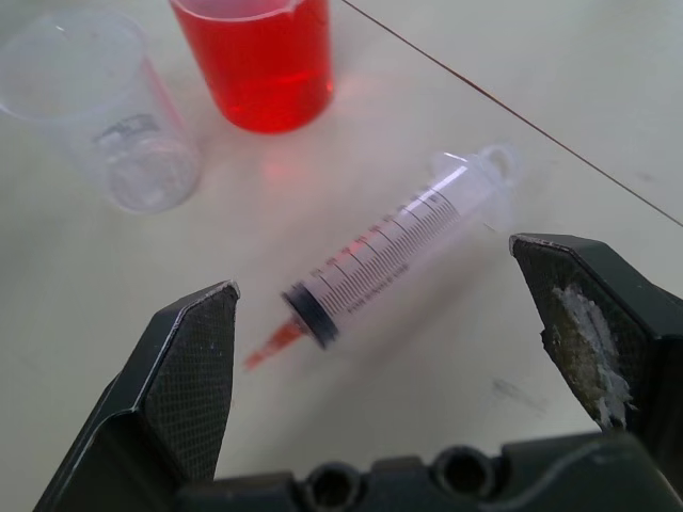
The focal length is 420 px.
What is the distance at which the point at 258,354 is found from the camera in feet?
0.614

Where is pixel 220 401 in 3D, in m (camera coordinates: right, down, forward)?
(-0.022, 0.028, 0.082)

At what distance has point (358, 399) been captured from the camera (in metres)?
0.179

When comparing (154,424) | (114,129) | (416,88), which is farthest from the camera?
(416,88)

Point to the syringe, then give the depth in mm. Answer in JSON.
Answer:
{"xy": [391, 246], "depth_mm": 186}

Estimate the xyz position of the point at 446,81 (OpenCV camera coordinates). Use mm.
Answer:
(69, -109, 265)

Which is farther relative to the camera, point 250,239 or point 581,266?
point 250,239

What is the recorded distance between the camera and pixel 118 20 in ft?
0.611

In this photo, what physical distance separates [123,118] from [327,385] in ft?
0.482

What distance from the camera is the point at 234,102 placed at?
23.6 centimetres

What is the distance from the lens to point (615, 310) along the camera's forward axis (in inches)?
2.52

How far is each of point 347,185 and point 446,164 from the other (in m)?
0.056

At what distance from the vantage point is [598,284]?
6.8 cm

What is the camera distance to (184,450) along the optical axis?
0.216 ft

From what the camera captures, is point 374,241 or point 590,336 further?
point 374,241

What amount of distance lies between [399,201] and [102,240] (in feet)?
0.510

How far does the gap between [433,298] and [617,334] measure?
0.133 m

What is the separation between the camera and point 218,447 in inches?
3.02
